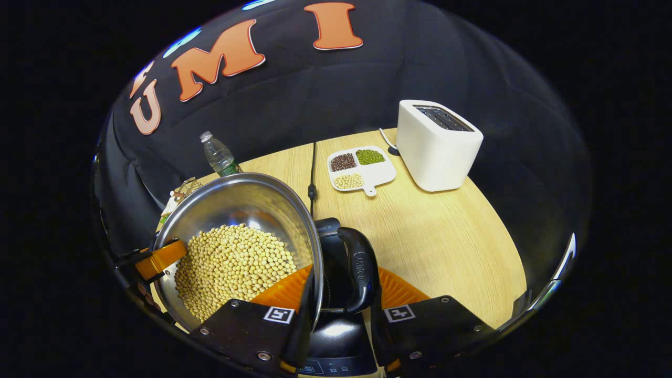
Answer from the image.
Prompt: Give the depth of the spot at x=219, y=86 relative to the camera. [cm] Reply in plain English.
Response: About 28.1 centimetres.

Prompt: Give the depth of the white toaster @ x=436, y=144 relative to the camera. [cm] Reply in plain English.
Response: About 22.2 centimetres.

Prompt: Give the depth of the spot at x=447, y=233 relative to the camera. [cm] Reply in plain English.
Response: About 24.4 centimetres.

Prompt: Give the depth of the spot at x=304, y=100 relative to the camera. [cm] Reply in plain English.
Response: About 39.2 centimetres.

